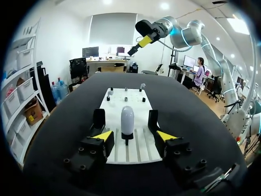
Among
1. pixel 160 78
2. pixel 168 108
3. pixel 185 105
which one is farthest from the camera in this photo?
pixel 160 78

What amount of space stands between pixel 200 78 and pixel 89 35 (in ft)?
11.656

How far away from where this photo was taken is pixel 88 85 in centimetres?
40.1

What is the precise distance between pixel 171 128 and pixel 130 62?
270.2 centimetres

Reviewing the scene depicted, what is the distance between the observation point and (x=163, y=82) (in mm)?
541

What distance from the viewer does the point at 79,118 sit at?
0.655 feet

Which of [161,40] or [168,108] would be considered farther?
[161,40]

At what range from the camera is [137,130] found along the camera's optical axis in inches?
7.26

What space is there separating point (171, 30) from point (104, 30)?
108.17 inches

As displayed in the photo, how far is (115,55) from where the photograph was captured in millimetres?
2375

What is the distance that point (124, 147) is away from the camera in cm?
14.4

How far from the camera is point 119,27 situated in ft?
6.430

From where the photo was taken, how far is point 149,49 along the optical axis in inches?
94.40

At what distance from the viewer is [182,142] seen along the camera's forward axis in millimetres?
70

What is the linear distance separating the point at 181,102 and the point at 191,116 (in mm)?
91

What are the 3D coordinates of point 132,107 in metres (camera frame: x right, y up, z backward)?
(-0.007, -0.024, -0.259)

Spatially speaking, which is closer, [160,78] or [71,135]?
[71,135]

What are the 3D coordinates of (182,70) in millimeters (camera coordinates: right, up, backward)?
(1340, 804, -2039)

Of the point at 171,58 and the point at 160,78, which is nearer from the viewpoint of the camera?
the point at 160,78

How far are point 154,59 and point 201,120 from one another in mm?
2752

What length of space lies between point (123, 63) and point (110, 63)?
1.764ft

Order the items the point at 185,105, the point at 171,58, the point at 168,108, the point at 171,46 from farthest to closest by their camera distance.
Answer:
the point at 171,46, the point at 171,58, the point at 185,105, the point at 168,108

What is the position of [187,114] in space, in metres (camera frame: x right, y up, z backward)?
(0.185, -0.051, -0.260)
